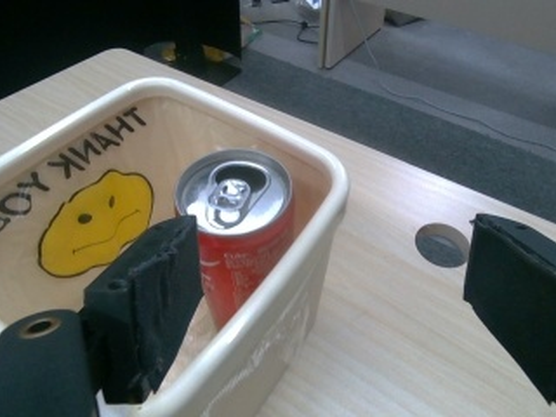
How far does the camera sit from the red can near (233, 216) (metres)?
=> 0.168 metres
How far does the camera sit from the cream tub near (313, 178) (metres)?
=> 0.208 metres
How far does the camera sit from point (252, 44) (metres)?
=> 1.862 metres
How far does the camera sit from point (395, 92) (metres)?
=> 1.582 metres
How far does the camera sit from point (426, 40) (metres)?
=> 1.881 metres
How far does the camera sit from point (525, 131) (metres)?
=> 1.406 metres
